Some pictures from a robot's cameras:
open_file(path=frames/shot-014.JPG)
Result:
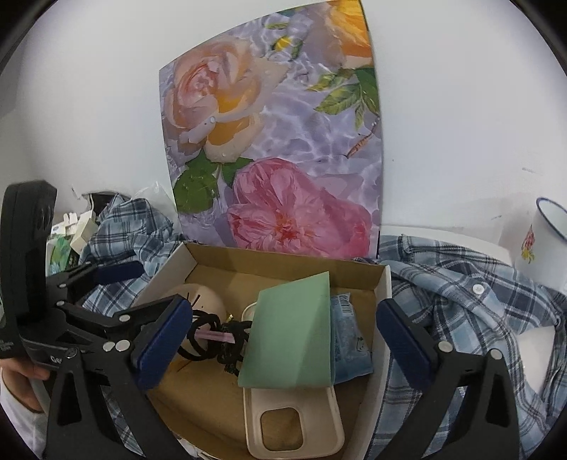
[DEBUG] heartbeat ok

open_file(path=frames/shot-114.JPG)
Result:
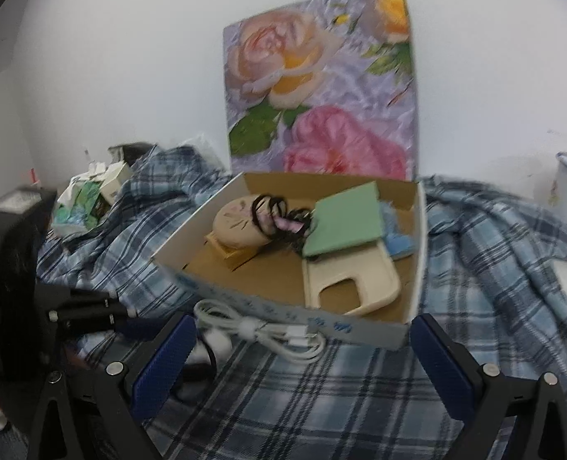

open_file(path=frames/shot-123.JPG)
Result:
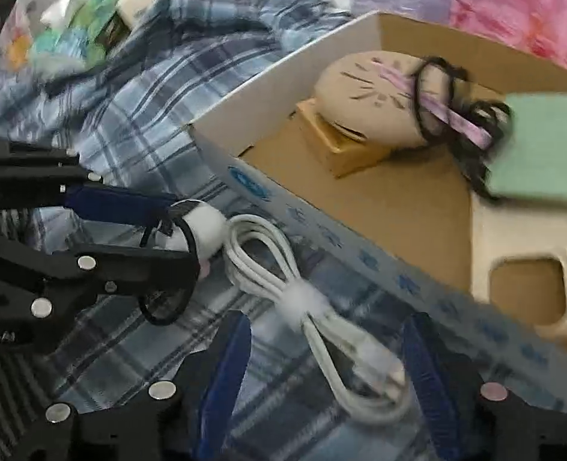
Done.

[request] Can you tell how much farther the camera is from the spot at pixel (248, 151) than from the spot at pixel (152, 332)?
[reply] 2.5 inches.
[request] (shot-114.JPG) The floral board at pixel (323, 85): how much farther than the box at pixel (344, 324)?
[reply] 5.7 inches.
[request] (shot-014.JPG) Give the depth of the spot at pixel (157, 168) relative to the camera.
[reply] 14.5 inches.
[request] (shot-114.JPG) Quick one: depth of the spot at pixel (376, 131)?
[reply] 11.4 inches.
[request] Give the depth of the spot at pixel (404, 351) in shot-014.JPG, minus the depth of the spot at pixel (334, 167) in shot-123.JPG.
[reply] -4.8 inches.
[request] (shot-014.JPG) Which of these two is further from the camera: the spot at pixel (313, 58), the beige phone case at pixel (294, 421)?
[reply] The spot at pixel (313, 58).
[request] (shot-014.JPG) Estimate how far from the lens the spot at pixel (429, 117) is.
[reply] 7.1 inches.
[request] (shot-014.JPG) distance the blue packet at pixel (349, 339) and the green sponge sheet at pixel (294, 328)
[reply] 1.7 inches.
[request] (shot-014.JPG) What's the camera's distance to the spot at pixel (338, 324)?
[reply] 6.0 inches.
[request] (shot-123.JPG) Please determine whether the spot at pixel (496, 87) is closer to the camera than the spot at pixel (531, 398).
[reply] Nope.
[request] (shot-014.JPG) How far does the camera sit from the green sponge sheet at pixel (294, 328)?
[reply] 5.9 inches.
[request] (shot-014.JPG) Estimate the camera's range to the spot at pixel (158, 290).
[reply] 8.6 inches.
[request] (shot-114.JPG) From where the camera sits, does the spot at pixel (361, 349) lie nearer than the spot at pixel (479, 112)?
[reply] Yep.
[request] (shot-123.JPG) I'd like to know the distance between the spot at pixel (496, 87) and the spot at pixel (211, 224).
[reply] 8.4 inches.
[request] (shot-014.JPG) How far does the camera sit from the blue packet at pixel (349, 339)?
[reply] 5.7 inches.
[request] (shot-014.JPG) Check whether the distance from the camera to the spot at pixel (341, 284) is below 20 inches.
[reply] Yep.
